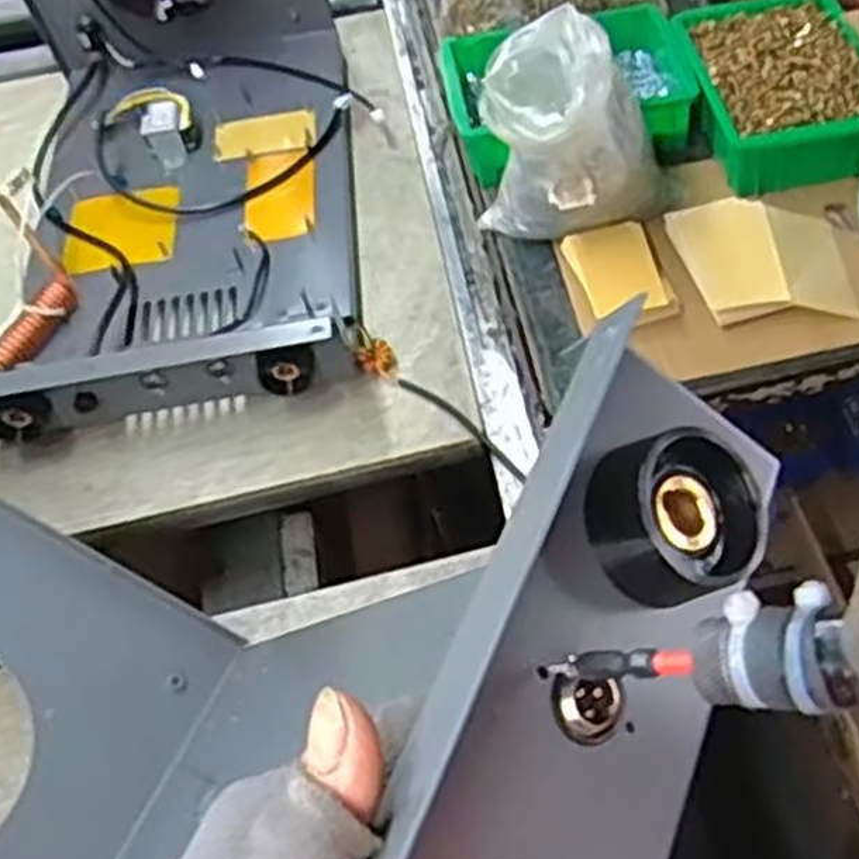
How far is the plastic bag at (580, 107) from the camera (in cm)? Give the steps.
Edge pixels: (562, 4), (562, 237)
Actual span ≈ 21.5 cm
Span in pixels = 237 - 4 = 233 px
Focal length ≈ 1000 px
Depth = focal length · actual span / span in pixels = 1000 · 21.5 / 233 = 92.3 cm
